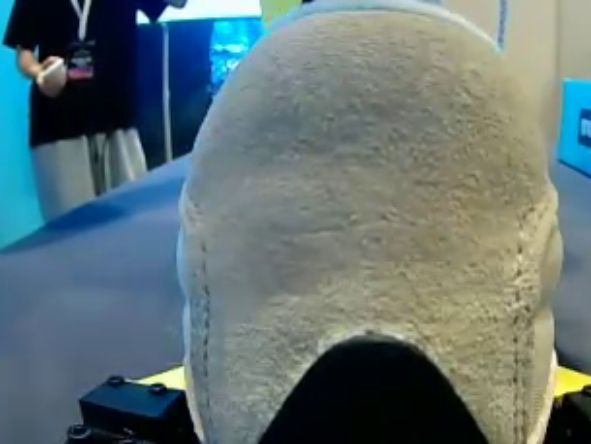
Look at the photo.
1. Where along the depth axis is pixel x=111, y=202, counting from the camera (millimetres)? No need to be exact. Digits only.
429
2. Where along the depth axis is pixel x=144, y=315, counting from the camera (millimetres)? No need to be exact. Digits only.
214
3. Where along the depth axis is pixel x=281, y=320, counting from the camera (millimetres)? No need to be exact. Digits only.
66
4. Where along the depth axis is pixel x=115, y=394, counting from the camera (millimetres)? No need to be exact. Digits only.
83
5. Where along the depth axis is pixel x=450, y=363, counting from the camera (millimetres)? No need to be exact. Digits only.
58
6. Where along the depth axis is pixel x=305, y=90, counting from the camera (millimetres)? No need to be exact. Digits only.
65
7. Report the depth value at pixel x=163, y=41. Answer in millimetres. No need to be exact. Digits only.
1648
8. How much is the distance from pixel x=450, y=363 to pixel x=305, y=90 (millimetres)? No need to be exact. Digits only.
50
